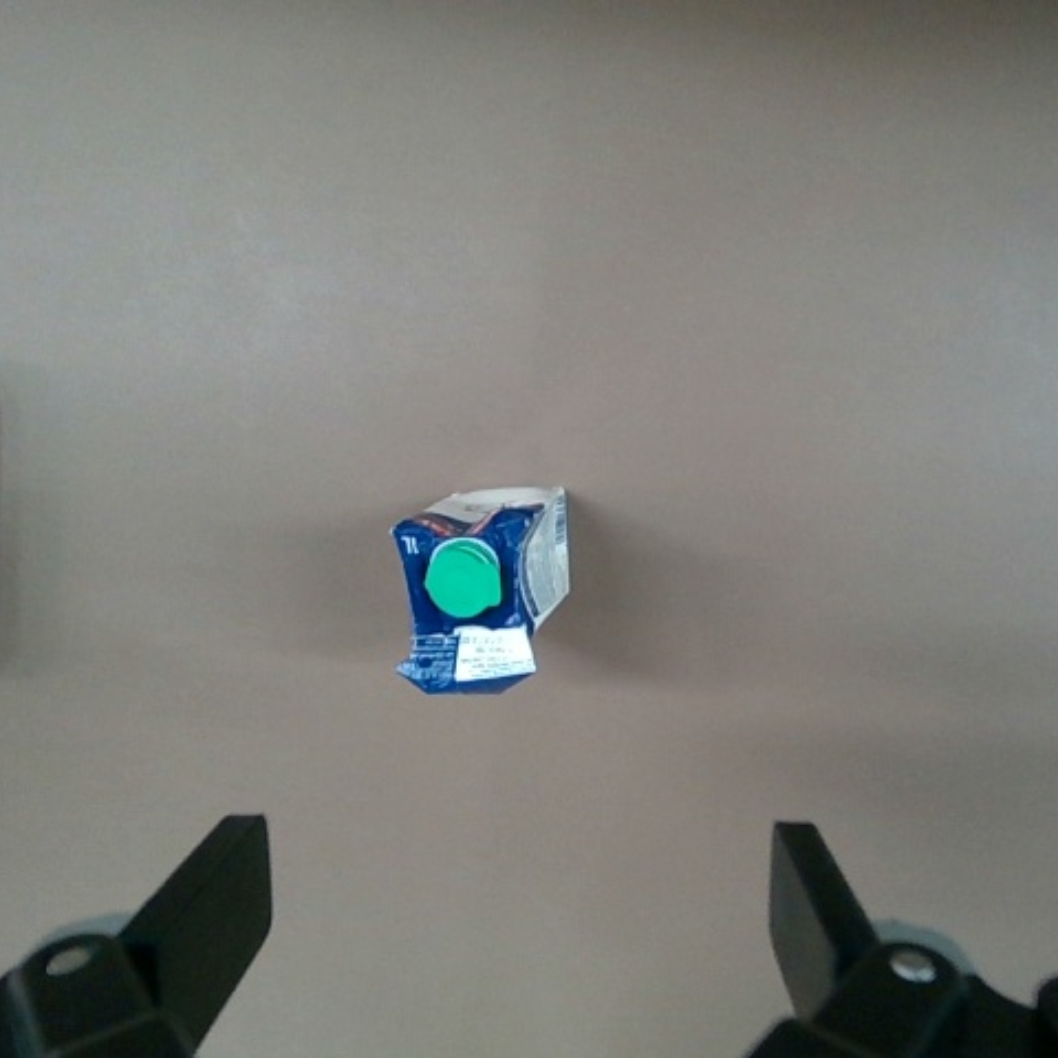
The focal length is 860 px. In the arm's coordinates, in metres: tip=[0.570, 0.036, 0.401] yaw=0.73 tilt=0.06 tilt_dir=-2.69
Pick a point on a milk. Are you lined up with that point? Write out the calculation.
Milk: pixel (474, 587)
Going straight down, the gripper lands at: (599, 562)
Offset right in the picture ~ -0.046 m
Offset up in the picture ~ 0.017 m, ignoring height (the point only appears below the landing spot because of the viewpoint)
Picture right, in the arm's axes = (cos(yaw), sin(yaw)) = (cos(0.73), sin(0.73)) = (0.745, 0.667)
Picture up, in the arm's axes = (-sin(yaw), cos(yaw)) = (-0.667, 0.745)
Move = offset right * picture right + offset up * picture up = -0.046 * (0.745, 0.667) + 0.017 * (-0.667, 0.745) = (-0.046, -0.018) m
Goal = tip + move = (0.570, 0.036) + (-0.046, -0.018) = (0.524, 0.018) m
Length of the move = sqrt((-0.046)**2 + (-0.018)**2) = 0.049 m
Lined up (within 0.02 m)? 0.049 >= 0.02, so no
